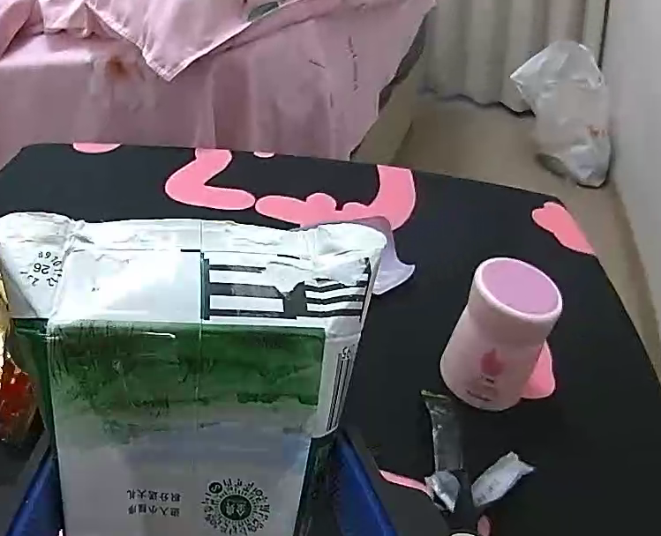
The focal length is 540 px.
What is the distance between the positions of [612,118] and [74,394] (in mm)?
2003

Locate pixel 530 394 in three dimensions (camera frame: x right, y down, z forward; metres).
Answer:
(0.122, 0.071, 0.304)

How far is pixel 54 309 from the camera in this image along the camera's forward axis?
0.295ft

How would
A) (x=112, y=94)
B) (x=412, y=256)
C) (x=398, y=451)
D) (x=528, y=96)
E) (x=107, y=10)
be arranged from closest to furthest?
(x=398, y=451)
(x=412, y=256)
(x=107, y=10)
(x=112, y=94)
(x=528, y=96)

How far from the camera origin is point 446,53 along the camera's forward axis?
2.120 metres

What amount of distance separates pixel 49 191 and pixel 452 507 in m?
0.389

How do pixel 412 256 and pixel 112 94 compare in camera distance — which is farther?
pixel 112 94

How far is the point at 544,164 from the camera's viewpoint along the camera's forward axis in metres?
1.777

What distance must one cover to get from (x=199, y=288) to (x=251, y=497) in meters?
0.043

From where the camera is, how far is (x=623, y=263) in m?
1.329

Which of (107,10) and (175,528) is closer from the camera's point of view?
(175,528)

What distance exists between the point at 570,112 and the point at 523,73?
0.684 ft

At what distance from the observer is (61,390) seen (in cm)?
8.9

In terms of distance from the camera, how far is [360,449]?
0.108 meters

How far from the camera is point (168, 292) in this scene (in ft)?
0.315

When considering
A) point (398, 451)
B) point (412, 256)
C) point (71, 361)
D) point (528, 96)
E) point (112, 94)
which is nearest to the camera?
point (71, 361)

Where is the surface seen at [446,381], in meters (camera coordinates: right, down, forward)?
(0.068, 0.062, 0.301)

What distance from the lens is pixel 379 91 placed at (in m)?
1.018

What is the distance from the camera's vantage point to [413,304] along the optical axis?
354 millimetres

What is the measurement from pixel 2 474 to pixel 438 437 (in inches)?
8.38

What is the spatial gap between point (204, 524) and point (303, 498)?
0.068ft

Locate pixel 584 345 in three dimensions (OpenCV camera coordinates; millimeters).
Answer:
(179, 49, 348)
